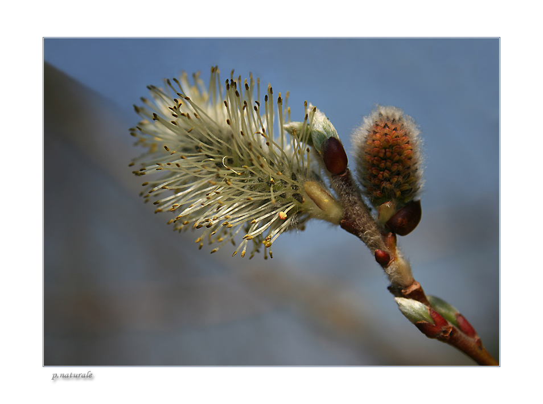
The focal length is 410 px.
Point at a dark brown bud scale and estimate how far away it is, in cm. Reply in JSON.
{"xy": [406, 218], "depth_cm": 5.5}
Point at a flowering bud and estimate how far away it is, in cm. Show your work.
Pixel: (232, 163)
Edge pixels: (135, 108), (341, 215)
Size in the image = √((341 − 135)² + (215 − 108)²) = 232 px
True size ≈ 3.4 cm
Distance from the camera = focal length × true size / size in the image = 410 × 3.4 / 232 = 6.0 cm
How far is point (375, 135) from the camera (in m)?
0.053
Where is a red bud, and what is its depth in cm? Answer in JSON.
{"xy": [334, 156], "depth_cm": 5.5}
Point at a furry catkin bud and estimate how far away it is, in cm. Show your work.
Pixel: (388, 157)
Edge pixels: (383, 107), (397, 208)
Size in the image = √((397 − 383)² + (208 − 107)²) = 102 px
True size ≈ 1.3 cm
Distance from the camera = focal length × true size / size in the image = 410 × 1.3 / 102 = 5.2 cm
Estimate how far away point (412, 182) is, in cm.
5.4
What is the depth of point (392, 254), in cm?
5.6
